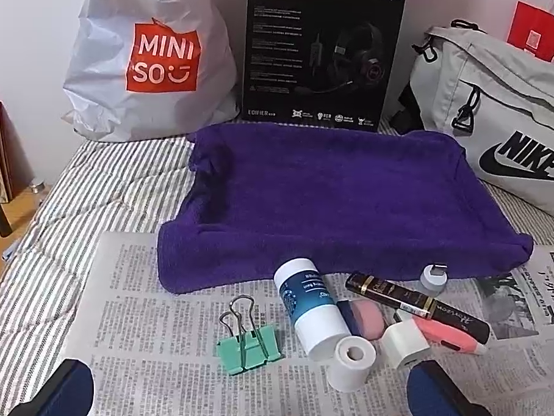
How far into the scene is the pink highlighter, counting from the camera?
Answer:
27.5cm.
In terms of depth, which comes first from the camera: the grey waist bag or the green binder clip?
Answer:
The green binder clip.
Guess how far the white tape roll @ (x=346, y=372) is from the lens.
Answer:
23.7cm.
